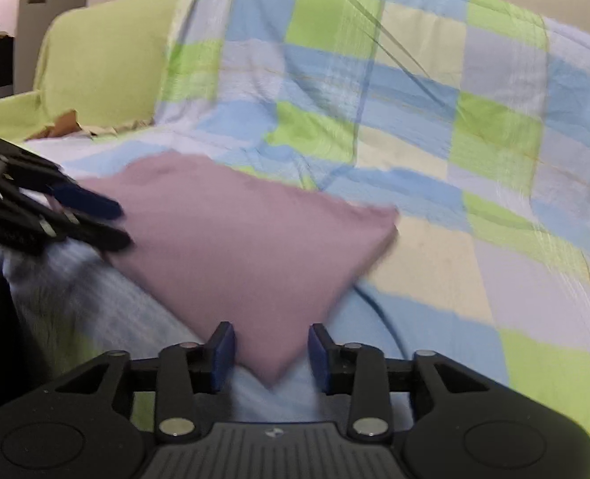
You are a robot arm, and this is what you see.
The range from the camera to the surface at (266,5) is 580 mm.
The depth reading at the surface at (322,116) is 572 mm.
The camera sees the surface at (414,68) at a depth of 522 mm.
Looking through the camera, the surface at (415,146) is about 534 mm away.
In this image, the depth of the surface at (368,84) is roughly 550 mm.
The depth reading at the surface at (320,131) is 565 mm.
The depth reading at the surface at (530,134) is 476 mm.
